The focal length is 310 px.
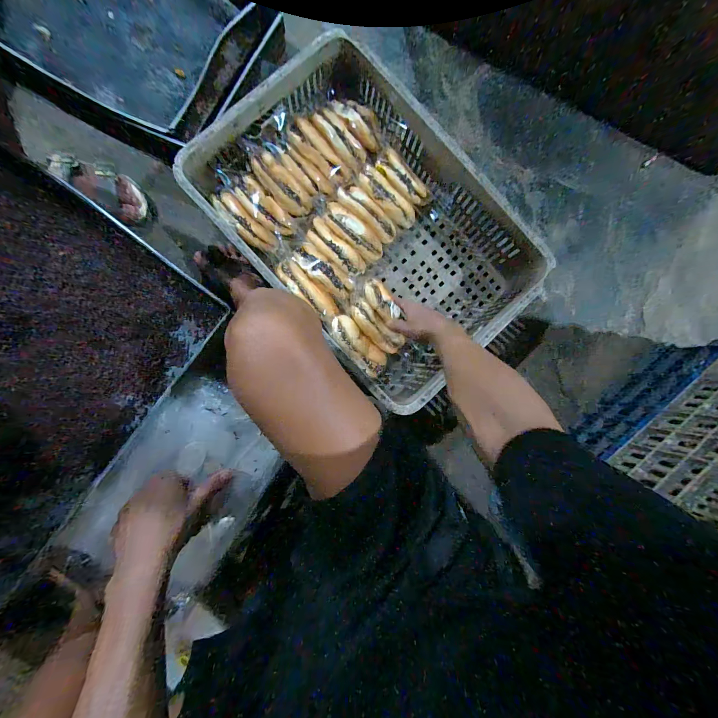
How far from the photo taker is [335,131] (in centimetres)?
62.7

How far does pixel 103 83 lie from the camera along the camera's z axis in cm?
64.3

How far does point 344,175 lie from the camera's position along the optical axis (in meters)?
0.654

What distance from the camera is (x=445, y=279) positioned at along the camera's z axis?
0.708 metres

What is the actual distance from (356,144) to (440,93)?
0.182 metres

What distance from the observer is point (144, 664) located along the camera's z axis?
25.4 centimetres

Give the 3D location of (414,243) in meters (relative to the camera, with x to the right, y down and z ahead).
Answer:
(0.126, -0.265, 0.710)

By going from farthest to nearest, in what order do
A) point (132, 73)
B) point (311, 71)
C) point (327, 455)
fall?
point (132, 73)
point (311, 71)
point (327, 455)

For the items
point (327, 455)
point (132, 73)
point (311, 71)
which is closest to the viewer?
point (327, 455)

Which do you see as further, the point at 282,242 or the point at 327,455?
the point at 282,242

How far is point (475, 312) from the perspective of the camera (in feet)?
2.313

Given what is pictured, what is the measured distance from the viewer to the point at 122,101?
2.109 feet

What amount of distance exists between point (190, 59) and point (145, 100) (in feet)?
0.453

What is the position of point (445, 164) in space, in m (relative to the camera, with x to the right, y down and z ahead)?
(0.182, -0.412, 0.657)

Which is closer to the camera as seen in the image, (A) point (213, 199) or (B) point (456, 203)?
(A) point (213, 199)

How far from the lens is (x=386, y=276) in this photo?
2.293 feet

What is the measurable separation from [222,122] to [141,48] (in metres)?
0.335

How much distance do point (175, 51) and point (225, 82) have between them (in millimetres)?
160

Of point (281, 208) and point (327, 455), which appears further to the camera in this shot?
point (281, 208)

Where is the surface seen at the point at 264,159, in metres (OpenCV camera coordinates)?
(-0.177, -0.373, 0.581)

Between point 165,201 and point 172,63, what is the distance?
29.6 cm

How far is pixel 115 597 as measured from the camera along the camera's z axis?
0.271 metres

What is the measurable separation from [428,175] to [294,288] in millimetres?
384
